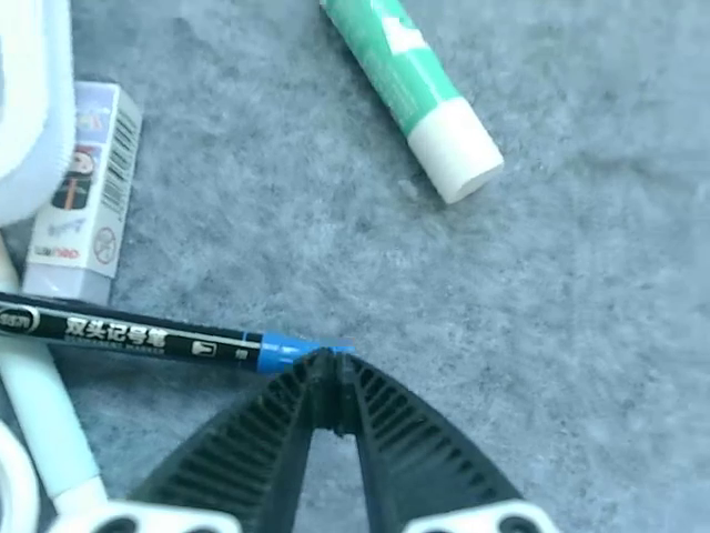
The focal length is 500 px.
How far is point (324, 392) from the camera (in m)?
0.12
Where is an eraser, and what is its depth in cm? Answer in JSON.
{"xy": [83, 189], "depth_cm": 13.3}
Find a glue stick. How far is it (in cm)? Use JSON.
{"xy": [411, 83], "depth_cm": 14.0}
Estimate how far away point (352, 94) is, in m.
0.16
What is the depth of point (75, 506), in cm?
12.7
